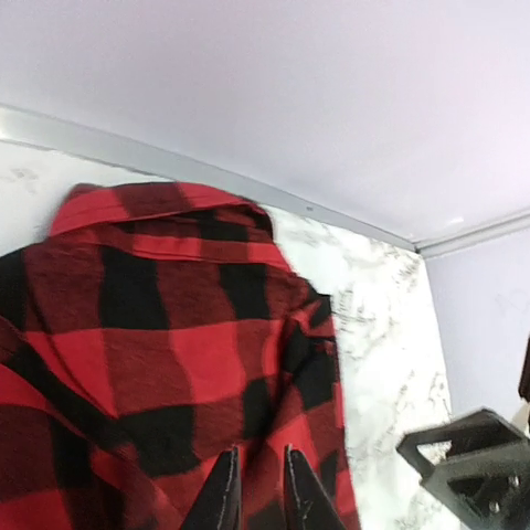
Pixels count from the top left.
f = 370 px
Along the viewing direction, how far away is the flannel? Answer in mm.
Answer:
It's roughly 163 mm from the lens.
Is the flannel to the gripper's left or to its right?
Answer:
From what I can see, left.
